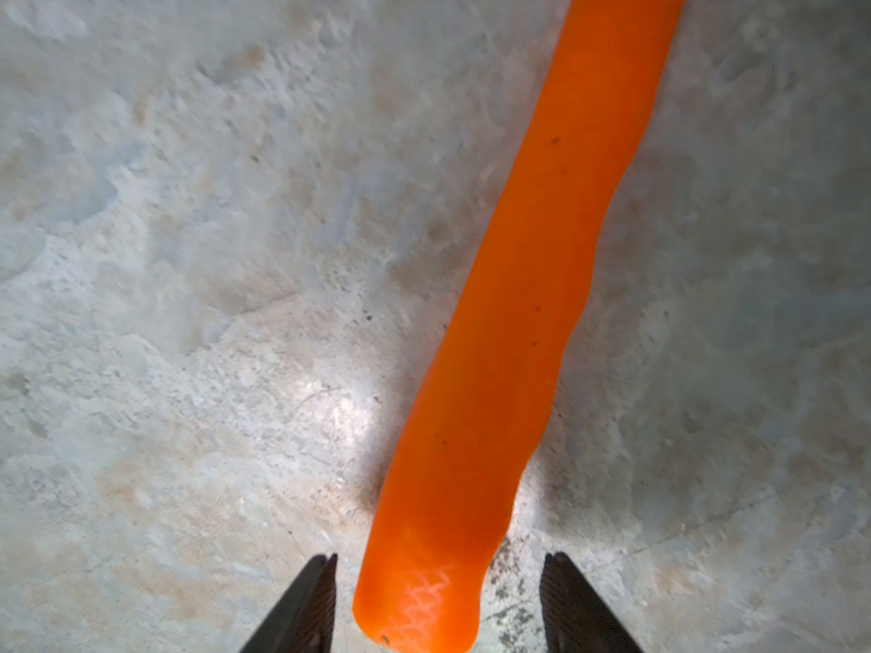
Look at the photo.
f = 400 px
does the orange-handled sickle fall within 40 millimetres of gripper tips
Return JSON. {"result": false}
